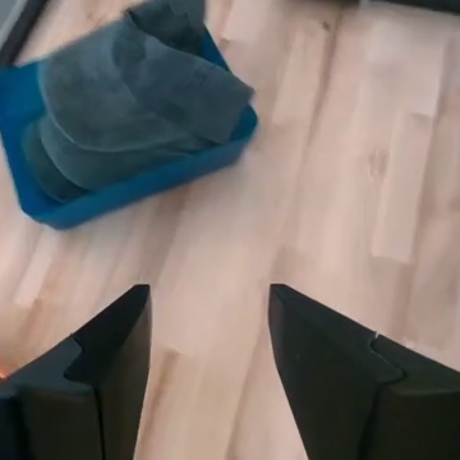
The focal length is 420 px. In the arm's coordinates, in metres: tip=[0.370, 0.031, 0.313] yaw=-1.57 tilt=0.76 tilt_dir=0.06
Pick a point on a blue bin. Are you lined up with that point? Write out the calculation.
Blue bin: at (134, 197)
Where the gripper would land if it went straight down: (202, 384)
Error right in the picture ≈ -0.070 m
Error up in the picture ≈ 0.189 m
Picture right, in the arm's axes = (cos(yaw), sin(yaw)) = (cos(-1.57), sin(-1.57)) = (0.001, -1.000)
Picture up, in the arm's axes = (-sin(yaw), cos(yaw)) = (1.000, 0.001)
Move = error right × picture right + error up × picture up = -0.070 × (0.001, -1.000) + 0.189 × (1.000, 0.001) = (0.189, 0.070) m
Target = tip + move = (0.370, 0.031) + (0.189, 0.070) = (0.559, 0.101) m
Distance to move = √(0.189² + 0.070²) = 0.202 m
Lined up (within 0.02 m)? 0.202 ≥ 0.02, so no
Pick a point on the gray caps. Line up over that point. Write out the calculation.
Gray caps: at (134, 95)
Where the gripper would land if it went straight down: (202, 384)
Error right in the picture ≈ -0.061 m
Error up in the picture ≈ 0.253 m
Picture right, in the arm's axes = (cos(yaw), sin(yaw)) = (cos(-1.57), sin(-1.57)) = (0.001, -1.000)
Picture up, in the arm's axes = (-sin(yaw), cos(yaw)) = (1.000, 0.001)
Move = error right × picture right + error up × picture up = -0.061 × (0.001, -1.000) + 0.253 × (1.000, 0.001) = (0.253, 0.061) m
Target = tip + move = (0.370, 0.031) + (0.253, 0.061) = (0.623, 0.092) m
Distance to move = √(0.253² + 0.061²) = 0.260 m
Lined up before the move (within 0.02 m)? 0.260 ≥ 0.02, so no
